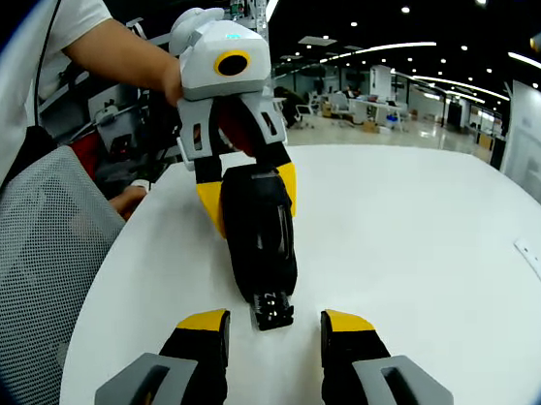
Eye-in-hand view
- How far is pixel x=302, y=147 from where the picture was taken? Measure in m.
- roughly 0.497 metres
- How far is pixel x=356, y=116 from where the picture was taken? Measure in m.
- roughly 3.979 metres
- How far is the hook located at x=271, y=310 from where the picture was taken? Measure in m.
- roughly 0.129 metres
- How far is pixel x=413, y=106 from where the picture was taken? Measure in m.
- roughly 4.117 metres
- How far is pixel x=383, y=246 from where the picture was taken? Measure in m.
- roughly 0.184 metres
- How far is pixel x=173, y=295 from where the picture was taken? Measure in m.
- roughly 0.153 metres
